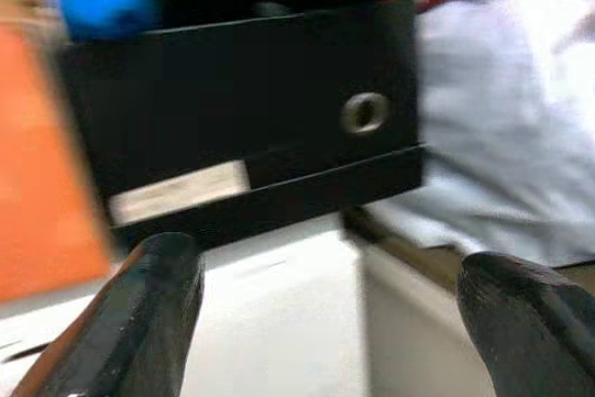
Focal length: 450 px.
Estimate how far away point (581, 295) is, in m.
0.072
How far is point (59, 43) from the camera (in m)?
0.198
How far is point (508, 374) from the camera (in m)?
0.081
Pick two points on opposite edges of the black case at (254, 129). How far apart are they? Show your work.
Physical size ≈ 19.3 cm
Opposite edges: (86, 152), (416, 108)
Size in pixels = √((416 - 86)² + (152 - 108)²) = 333 px
